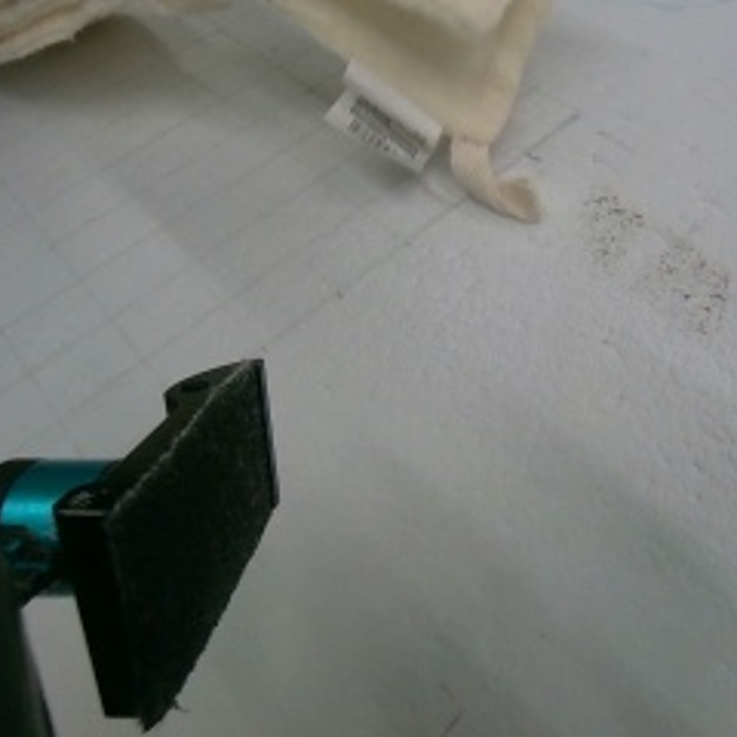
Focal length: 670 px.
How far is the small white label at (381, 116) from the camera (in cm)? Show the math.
True size ≈ 2.8 cm
Endpoints: (344, 95), (434, 147)
Size in pixels = √((434 - 344)² + (147 - 95)²) = 104 px
Distance from the camera = focal length × true size / size in pixels = 670 × 2.8 / 104 = 18.0 cm
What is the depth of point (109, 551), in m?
0.06
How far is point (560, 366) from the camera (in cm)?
15.6
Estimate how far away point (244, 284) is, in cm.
17.9
